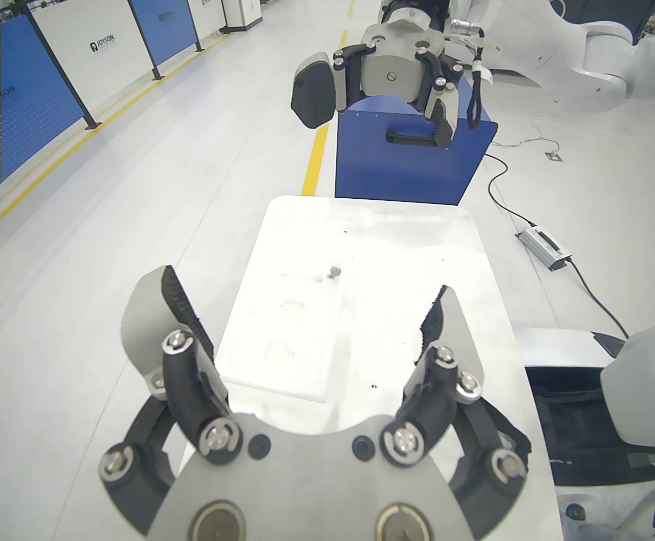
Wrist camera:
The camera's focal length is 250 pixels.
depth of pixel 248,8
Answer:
4.74 metres
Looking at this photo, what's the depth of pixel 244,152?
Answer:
2.06 metres
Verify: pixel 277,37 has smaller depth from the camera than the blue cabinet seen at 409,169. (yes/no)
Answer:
no
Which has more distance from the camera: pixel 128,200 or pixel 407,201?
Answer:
pixel 128,200
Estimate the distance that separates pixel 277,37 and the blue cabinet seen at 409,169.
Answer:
5.71 metres
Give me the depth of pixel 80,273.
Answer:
1.38 metres
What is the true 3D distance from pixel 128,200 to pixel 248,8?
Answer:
5.85 metres
